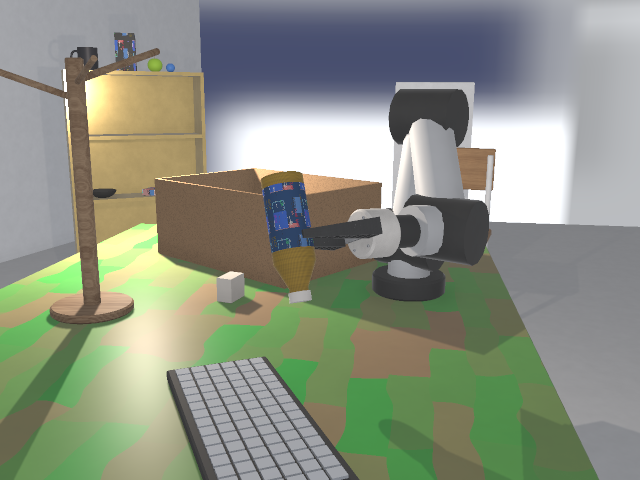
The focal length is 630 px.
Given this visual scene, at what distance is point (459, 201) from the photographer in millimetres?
973

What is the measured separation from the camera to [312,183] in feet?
4.869

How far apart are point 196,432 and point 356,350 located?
12.11 inches

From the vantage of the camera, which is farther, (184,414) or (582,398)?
(582,398)

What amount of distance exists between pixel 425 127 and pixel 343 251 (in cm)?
33.0

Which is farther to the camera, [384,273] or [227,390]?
[384,273]

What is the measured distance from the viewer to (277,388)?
74.2 centimetres

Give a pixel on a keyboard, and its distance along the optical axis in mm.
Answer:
[251, 425], 656 mm

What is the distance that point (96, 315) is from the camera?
99.0 cm

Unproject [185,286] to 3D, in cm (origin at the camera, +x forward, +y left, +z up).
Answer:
(118.7, 25.3, -8.7)

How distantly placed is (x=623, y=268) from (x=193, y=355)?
393.9cm

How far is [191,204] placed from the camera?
1323 mm

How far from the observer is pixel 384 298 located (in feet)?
3.694

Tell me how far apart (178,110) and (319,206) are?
2.183 meters

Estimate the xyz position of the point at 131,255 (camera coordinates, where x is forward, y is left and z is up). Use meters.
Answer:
(1.413, 0.421, -0.035)

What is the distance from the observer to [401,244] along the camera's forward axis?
94.0cm

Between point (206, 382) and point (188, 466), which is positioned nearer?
point (188, 466)

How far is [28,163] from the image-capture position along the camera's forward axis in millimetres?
4329
